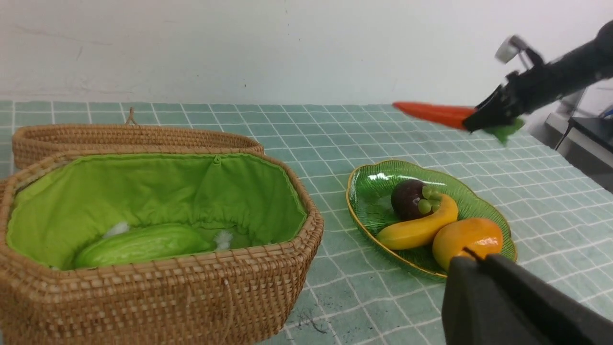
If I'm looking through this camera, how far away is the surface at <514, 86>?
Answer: About 23.8 in.
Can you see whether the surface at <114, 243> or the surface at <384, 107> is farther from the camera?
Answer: The surface at <384, 107>.
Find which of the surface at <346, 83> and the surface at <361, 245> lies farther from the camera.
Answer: The surface at <346, 83>.
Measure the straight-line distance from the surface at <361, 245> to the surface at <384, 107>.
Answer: About 19.2 in.
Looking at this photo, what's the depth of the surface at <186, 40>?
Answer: About 27.7 in.
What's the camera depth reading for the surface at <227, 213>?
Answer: About 19.6 in.
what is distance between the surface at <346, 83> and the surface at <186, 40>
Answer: About 13.5 in.
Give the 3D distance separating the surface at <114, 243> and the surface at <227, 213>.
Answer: About 4.9 in.
